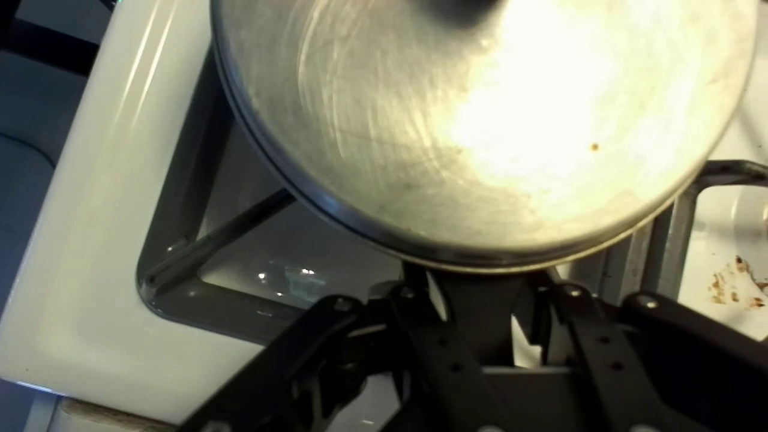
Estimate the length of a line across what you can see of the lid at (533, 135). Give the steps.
Physical span ≈ 12.5 cm
Endpoints: (253, 135), (719, 135)
Span in the image = 719 − 253 = 466 px
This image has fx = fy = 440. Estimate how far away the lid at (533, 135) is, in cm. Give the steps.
Distance from the camera = focal length × physical span / span in the image = 440 × 12.5 / 466 = 11.8 cm
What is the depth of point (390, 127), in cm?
11.4
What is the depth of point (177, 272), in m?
0.179
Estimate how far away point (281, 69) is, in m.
0.115
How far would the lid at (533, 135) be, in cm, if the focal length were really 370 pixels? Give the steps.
Distance from the camera = focal length × physical span / span in the image = 370 × 12.5 / 466 = 9.9 cm
